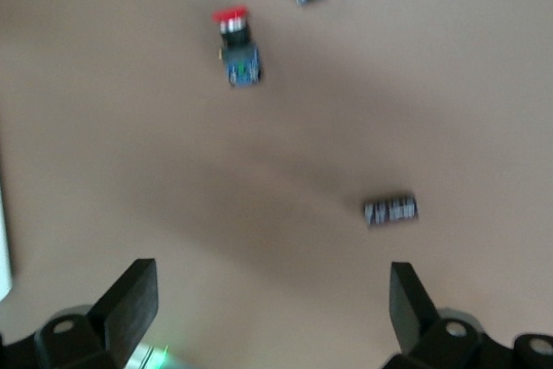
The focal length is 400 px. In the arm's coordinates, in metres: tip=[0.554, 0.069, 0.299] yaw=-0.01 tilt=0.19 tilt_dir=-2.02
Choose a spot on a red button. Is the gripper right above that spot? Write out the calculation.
Red button: at (238, 43)
Spot straight below the gripper: (313, 102)
Error right in the picture ~ -0.076 m
Error up in the picture ~ 0.069 m
Picture right, in the arm's axes = (cos(yaw), sin(yaw)) = (cos(-0.01), sin(-0.01)) = (1.000, -0.010)
Picture up, in the arm's axes = (-sin(yaw), cos(yaw)) = (0.010, 1.000)
Move = error right * picture right + error up * picture up = -0.076 * (1.000, -0.010) + 0.069 * (0.010, 1.000) = (-0.075, 0.070) m
Target = tip + move = (0.554, 0.069) + (-0.075, 0.070) = (0.479, 0.139) m
Distance to move = sqrt((-0.075)**2 + 0.070**2) = 0.103 m
Lined up (within 0.02 m)? 0.103 >= 0.02, so no
